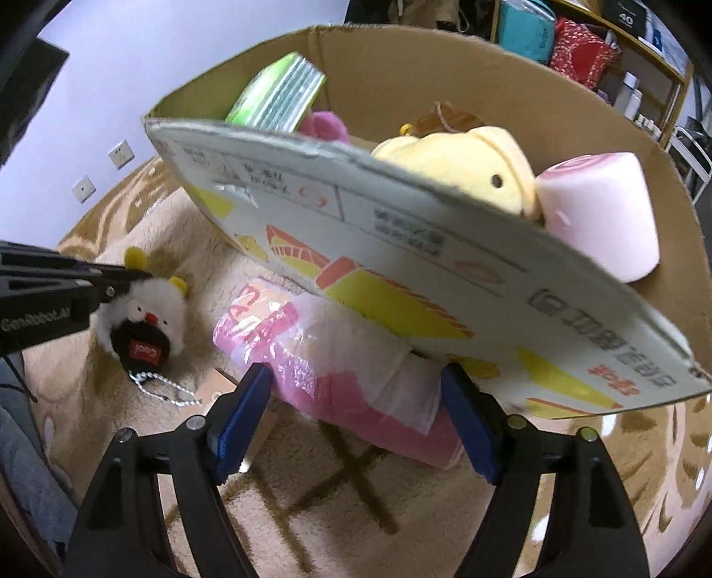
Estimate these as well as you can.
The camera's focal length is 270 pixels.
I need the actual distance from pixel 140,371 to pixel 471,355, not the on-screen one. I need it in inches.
6.3 inches
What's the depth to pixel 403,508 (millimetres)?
103 millimetres
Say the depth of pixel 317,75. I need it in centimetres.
10.2 centimetres
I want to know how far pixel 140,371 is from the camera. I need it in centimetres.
10.9 centimetres
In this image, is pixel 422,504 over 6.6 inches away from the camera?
No
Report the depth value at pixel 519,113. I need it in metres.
0.114 metres
